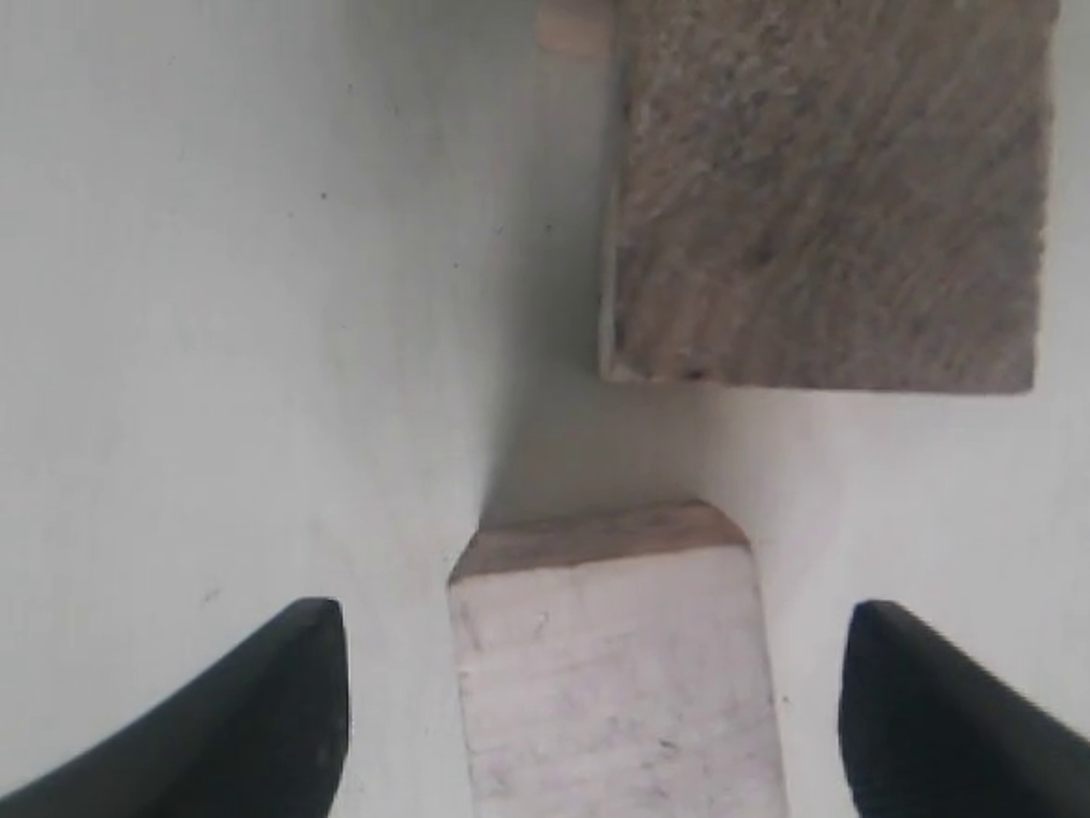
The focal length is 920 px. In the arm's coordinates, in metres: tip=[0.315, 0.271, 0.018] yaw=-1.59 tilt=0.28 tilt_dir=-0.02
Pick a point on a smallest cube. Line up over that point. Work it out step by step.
Smallest cube: pixel (617, 682)
Where the gripper would land: (589, 660)
Gap right in the picture ≈ 0.003 m
Gap up in the picture ≈ 0.002 m
Picture right, in the arm's axes = (cos(yaw), sin(yaw)) = (cos(-1.59), sin(-1.59)) = (-0.019, -1.000)
Picture up, in the arm's axes = (-sin(yaw), cos(yaw)) = (1.000, -0.019)
Move = gap right × picture right + gap up × picture up = 0.003 × (-0.019, -1.000) + 0.002 × (1.000, -0.019) = (0.002, -0.003) m
New position = tip + move = (0.315, 0.271) + (0.002, -0.003) = (0.317, 0.268) m
Distance to move = √(0.002² + (-0.003)²) = 0.004 m
Lined up already (within 0.02 m)? 0.004 < 0.02, so yes
